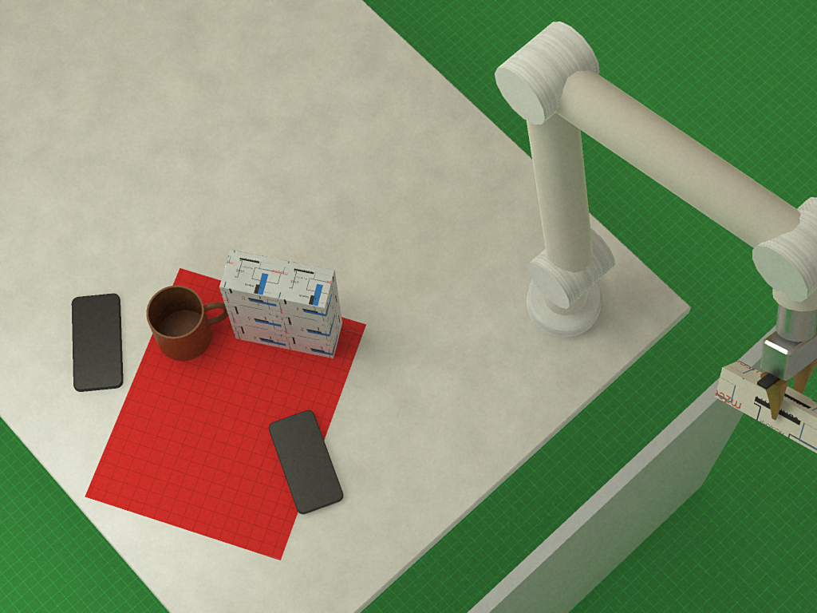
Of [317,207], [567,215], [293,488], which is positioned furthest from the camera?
[317,207]

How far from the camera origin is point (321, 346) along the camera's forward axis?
7.999 ft

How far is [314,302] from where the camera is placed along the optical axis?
7.506ft

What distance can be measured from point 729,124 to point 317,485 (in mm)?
1425

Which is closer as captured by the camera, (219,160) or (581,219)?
(581,219)

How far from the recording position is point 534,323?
2.49m

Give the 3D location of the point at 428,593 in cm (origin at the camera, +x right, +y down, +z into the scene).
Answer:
(3.8, 54.1, 299.8)

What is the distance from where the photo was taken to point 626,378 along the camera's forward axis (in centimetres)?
315.4

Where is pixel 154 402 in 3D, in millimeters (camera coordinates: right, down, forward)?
(-392, 148, 2456)

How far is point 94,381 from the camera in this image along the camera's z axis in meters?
2.46

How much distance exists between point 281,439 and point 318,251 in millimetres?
321

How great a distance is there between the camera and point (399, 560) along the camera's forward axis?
7.741 ft

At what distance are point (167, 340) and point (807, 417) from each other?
0.95 m

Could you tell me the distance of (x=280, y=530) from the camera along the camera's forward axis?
2378 mm

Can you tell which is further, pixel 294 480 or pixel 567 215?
pixel 294 480

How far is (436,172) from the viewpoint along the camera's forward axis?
2601 mm

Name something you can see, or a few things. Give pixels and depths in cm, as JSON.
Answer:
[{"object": "box", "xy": [282, 303], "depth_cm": 230.7}]

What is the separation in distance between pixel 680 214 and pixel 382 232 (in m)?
0.95
